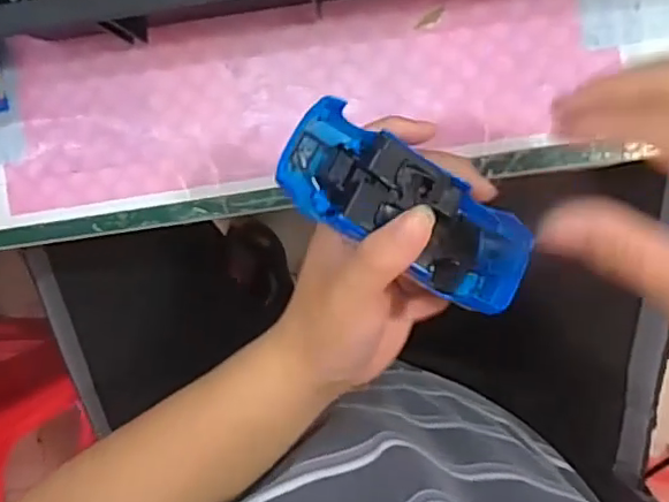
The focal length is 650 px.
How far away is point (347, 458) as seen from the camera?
1.239ft

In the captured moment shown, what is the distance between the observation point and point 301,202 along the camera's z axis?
1.026 feet

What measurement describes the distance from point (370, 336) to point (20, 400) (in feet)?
2.36

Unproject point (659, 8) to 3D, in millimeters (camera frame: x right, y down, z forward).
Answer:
(200, -151, 427)

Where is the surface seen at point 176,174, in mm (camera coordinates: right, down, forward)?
(-112, -55, 455)

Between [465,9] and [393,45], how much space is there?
5.1cm

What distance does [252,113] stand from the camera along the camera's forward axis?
0.45 meters

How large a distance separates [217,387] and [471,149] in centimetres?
22.4

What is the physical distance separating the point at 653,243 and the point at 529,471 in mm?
172

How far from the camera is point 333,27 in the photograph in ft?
1.44

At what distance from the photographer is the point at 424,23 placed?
440mm

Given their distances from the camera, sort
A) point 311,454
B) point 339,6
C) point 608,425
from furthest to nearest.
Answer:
point 608,425 → point 339,6 → point 311,454

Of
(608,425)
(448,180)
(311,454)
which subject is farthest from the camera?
(608,425)

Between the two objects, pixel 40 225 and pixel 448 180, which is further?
pixel 40 225

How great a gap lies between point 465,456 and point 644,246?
170 millimetres

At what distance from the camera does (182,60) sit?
457 mm

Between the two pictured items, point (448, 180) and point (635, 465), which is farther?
point (635, 465)

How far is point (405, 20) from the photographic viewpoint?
0.44m

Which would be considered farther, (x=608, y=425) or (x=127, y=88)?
(x=608, y=425)

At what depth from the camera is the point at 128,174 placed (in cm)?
45.7

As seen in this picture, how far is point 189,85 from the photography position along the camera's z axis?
45.5 cm

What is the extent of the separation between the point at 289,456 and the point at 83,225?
22.5 cm

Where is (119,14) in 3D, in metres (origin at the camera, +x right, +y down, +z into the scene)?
(-0.134, -0.147, 0.393)
